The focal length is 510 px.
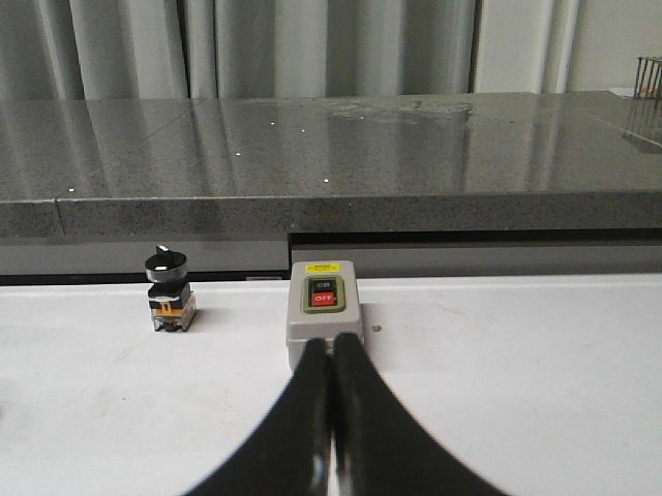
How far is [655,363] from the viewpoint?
41.7 cm

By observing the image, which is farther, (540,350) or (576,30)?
(576,30)

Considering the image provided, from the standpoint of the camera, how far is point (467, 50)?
3.468 feet

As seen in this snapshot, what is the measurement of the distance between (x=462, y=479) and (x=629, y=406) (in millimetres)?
380

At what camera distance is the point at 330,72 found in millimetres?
1057

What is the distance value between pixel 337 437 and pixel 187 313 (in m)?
0.397

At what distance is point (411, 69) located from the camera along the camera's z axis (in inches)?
41.76

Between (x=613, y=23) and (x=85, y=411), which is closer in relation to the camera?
(x=85, y=411)

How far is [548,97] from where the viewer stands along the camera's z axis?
1035 mm

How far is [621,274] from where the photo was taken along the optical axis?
553 mm

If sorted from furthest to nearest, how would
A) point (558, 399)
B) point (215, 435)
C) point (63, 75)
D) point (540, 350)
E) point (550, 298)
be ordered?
point (63, 75) > point (550, 298) > point (540, 350) > point (558, 399) > point (215, 435)

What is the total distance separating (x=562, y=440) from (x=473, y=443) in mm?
60

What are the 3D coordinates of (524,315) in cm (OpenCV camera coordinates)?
(18.5, 7.5, 48.0)

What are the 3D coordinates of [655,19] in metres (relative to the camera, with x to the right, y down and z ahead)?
(0.667, -0.442, 1.042)

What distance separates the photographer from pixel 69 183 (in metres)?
0.554

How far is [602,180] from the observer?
0.540 metres

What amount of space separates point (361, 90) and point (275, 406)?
1087 millimetres

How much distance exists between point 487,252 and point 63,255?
17.75 inches

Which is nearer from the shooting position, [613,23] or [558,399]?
[558,399]

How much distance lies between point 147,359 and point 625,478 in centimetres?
35.5

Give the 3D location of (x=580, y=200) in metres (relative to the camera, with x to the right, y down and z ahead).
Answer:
(0.251, -0.035, 0.510)

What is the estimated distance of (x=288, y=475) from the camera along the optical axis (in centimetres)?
6.4

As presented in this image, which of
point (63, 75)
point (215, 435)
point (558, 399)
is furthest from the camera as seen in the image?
point (63, 75)
